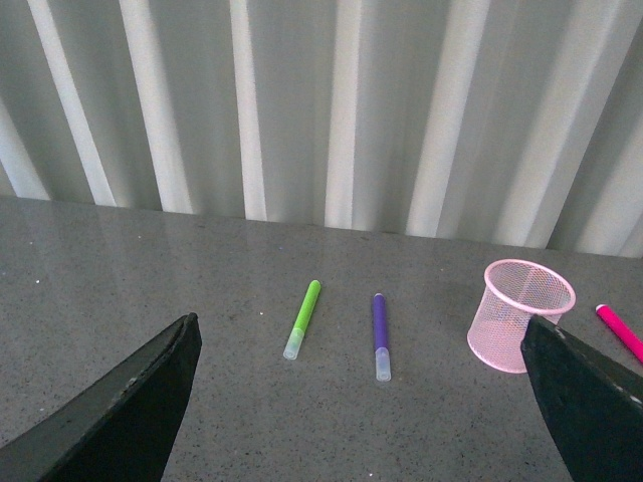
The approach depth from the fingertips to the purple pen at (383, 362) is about 9.5 in.
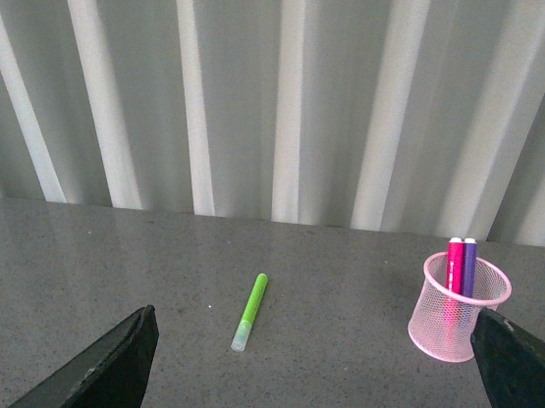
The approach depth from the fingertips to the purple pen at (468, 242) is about 12.4 in.
